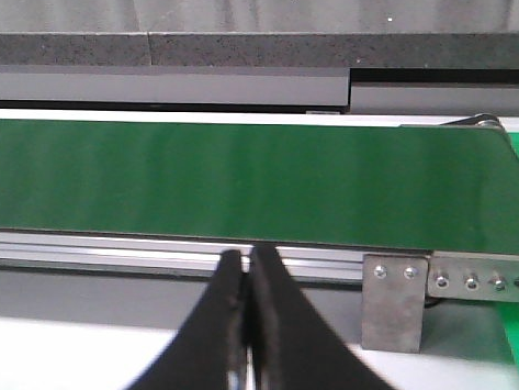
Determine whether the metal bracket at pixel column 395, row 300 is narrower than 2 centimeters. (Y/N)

N

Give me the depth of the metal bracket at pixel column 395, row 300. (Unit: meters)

0.300

